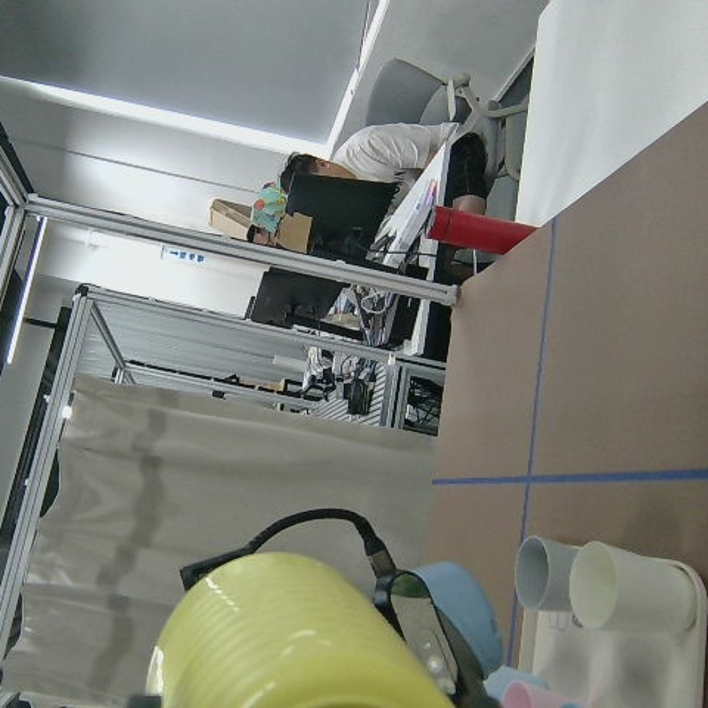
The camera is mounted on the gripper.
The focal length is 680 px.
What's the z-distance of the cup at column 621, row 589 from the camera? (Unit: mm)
602
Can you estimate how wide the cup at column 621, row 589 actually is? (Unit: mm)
66
